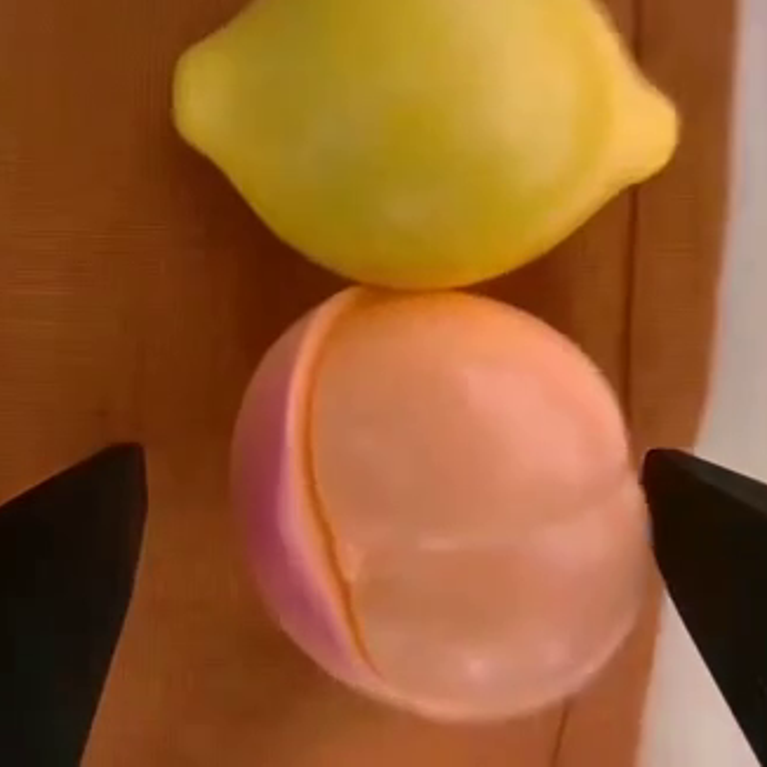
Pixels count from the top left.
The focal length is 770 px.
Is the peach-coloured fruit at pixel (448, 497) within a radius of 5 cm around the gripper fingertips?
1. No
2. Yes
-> 2. Yes
